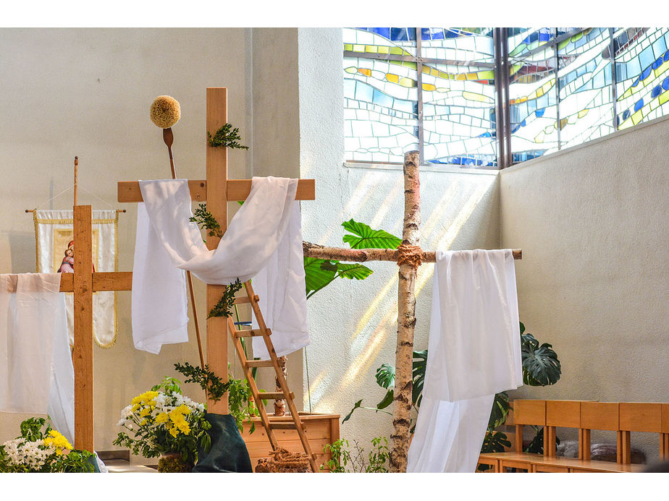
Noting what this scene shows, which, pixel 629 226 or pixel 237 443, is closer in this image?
pixel 237 443

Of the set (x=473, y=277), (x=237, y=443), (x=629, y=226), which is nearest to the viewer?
(x=237, y=443)

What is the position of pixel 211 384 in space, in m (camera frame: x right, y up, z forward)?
(-0.57, -0.62, 3.60)

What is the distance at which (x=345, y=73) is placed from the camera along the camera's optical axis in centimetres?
664

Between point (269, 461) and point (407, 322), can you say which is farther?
point (407, 322)

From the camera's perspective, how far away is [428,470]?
181 inches

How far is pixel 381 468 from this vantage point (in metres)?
5.82

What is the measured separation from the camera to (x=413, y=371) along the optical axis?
6.03 meters

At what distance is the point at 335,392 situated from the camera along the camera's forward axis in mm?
6148

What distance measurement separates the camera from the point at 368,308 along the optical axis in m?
6.37

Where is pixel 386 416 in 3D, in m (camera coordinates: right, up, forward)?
(0.42, -1.34, 6.30)

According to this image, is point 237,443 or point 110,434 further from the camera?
point 110,434

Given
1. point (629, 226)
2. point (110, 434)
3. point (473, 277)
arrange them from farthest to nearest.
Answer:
1. point (110, 434)
2. point (629, 226)
3. point (473, 277)

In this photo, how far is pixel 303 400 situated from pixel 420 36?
3.36 m

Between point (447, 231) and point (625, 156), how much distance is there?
5.47 feet

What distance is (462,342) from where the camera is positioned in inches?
179

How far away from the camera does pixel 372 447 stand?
6.19 metres

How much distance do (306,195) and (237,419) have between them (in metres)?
1.17

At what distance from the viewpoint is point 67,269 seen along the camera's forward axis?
628 cm

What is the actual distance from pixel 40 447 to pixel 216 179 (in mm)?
1439

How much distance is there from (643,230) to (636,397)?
115cm

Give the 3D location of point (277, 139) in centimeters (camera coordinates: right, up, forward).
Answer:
(-48, 93, 659)

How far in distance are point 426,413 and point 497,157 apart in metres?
3.14
